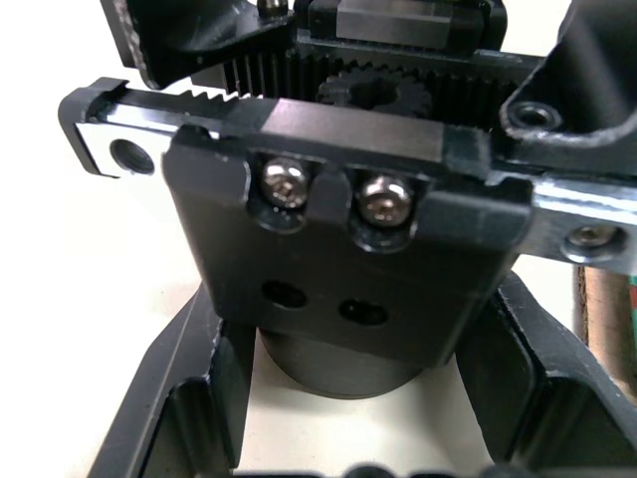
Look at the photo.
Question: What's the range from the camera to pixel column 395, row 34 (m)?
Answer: That's 0.064 meters.

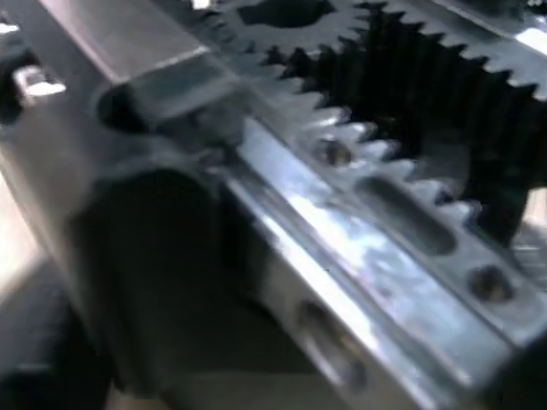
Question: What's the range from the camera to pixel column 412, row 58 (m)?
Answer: That's 0.061 meters.

